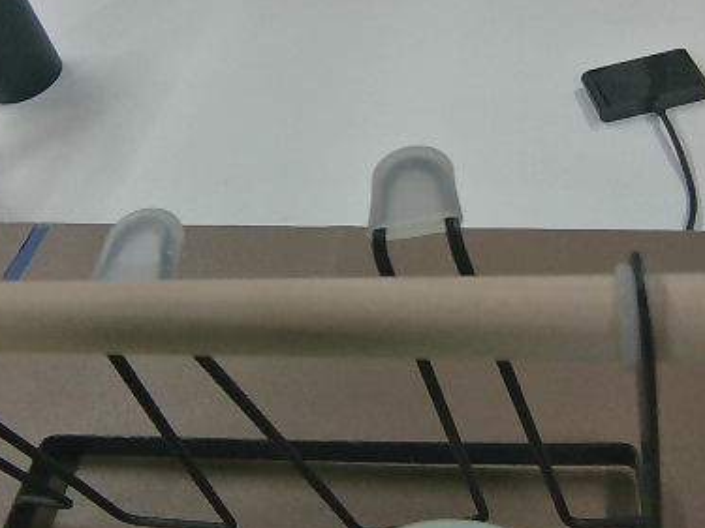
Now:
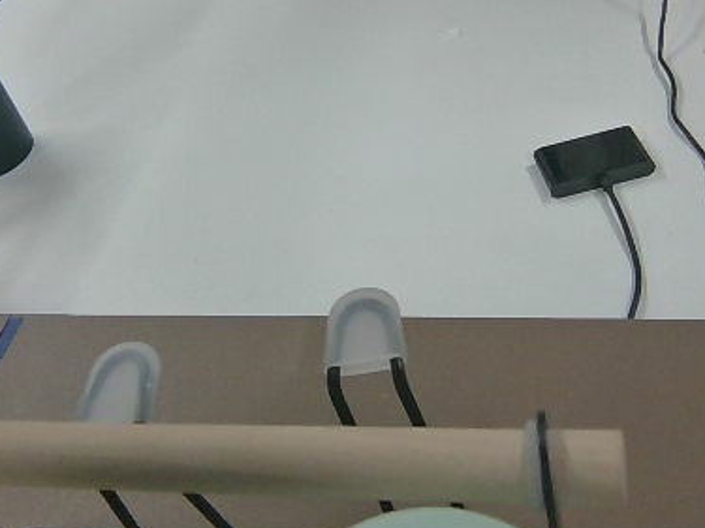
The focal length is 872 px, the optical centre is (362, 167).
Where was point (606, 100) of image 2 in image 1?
[659, 24]
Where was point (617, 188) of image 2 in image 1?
[671, 112]
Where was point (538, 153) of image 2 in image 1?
[586, 76]
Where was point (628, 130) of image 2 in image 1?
[683, 53]
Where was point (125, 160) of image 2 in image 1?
[154, 84]
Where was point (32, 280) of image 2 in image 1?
[60, 201]
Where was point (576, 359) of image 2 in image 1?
hidden
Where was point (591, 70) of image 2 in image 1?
out of view
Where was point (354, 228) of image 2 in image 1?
[391, 151]
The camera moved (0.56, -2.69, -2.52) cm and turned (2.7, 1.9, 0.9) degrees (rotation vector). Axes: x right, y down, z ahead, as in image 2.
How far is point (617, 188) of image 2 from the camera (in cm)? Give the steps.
Match in image 1: (671, 112)
Lens distortion: small
With the camera's turn undone = (671, 112) rotated by (-2.7, -1.9, -0.9) degrees = (638, 149)
Parallax in y = 149 - 188 = -39 px
Pixels from centre = 149 - 167 = -18 px
Depth = (focal length * move down - pixels from centre * move ahead) / parallax = (872 * (-2.69) - (-18) * (-2.52)) / (-39) = (-2345.68 - 45.36) / (-39) = -2391.04 / (-39) = 61.3 cm
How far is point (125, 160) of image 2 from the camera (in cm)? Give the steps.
Match in image 1: (154, 84)
Lens distortion: small
With the camera's turn undone = (154, 84) rotated by (-2.7, -1.9, -0.9) degrees = (123, 128)
Parallax in y = 128 - 160 = -32 px
Pixels from centre = 128 - 167 = -39 px
Depth = (focal length * move down - pixels from centre * move ahead) / parallax = (872 * (-2.69) - (-39) * (-2.52)) / (-32) = (-2345.68 - 98.28) / (-32) = -2443.96 / (-32) = 76.4 cm
